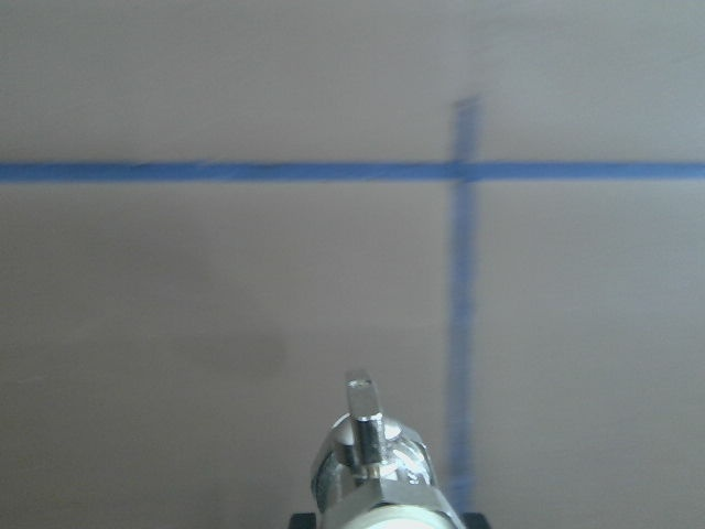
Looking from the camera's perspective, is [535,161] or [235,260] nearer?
[235,260]

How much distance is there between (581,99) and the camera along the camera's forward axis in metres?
0.279

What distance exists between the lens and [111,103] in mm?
247

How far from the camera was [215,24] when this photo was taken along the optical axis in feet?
0.831

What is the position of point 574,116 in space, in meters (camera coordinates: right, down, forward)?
(0.121, -0.082, 0.278)

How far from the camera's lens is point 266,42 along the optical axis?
0.842ft

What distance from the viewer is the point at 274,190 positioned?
0.258m

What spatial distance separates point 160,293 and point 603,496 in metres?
0.262

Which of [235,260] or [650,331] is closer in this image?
[235,260]

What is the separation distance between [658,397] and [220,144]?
0.275 metres

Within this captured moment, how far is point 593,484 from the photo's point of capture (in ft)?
0.926

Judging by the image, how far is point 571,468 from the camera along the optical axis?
0.919 ft

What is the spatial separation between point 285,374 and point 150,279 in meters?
0.081

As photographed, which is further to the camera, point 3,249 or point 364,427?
point 3,249

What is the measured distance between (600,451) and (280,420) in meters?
0.178

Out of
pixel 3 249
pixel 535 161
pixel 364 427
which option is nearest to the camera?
pixel 364 427

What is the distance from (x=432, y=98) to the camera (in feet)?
0.878

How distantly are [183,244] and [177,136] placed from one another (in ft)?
0.174

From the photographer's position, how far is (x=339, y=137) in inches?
10.33

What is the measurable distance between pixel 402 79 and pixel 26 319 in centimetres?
21.9

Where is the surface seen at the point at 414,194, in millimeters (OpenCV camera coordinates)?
(33, -38, 268)

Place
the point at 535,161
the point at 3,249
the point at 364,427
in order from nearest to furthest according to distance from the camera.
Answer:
the point at 364,427 → the point at 3,249 → the point at 535,161

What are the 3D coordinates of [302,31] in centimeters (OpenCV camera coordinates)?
(-2.5, -11.9, 25.9)
